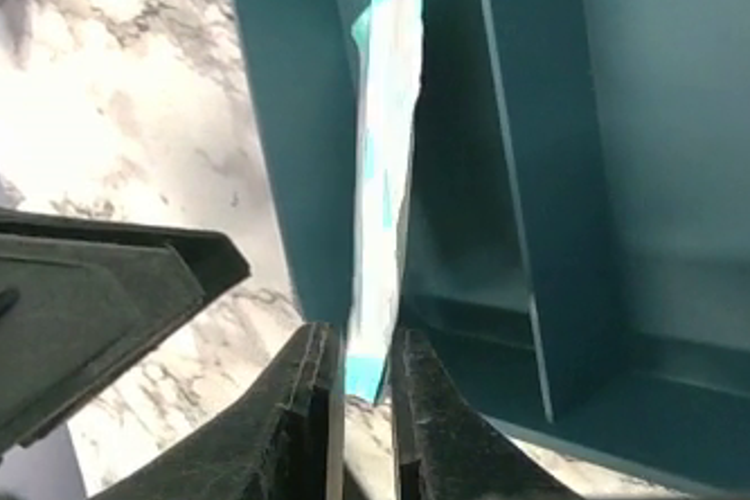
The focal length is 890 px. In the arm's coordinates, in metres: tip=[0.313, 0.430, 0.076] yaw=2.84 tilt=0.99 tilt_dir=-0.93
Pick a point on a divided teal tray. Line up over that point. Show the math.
Divided teal tray: pixel (625, 289)
Where the gripper would land: (582, 270)
Offset right in the image ≈ 0.012 m
Offset up in the image ≈ -0.001 m
Image right, in the arm's axes = (cos(yaw), sin(yaw)) = (cos(2.84), sin(2.84)) = (-0.955, 0.297)
Image up, in the arm's axes = (-sin(yaw), cos(yaw)) = (-0.297, -0.955)
Move = offset right × image right + offset up × image up = 0.012 × (-0.955, 0.297) + (-0.001) × (-0.297, -0.955) = (-0.011, 0.005) m
Goal = tip + move = (0.313, 0.430) + (-0.011, 0.005) = (0.302, 0.435) m
Distance to move = √((-0.011)² + 0.005²) = 0.012 m
Already lined up (within 0.02 m)? 0.012 < 0.02, so yes
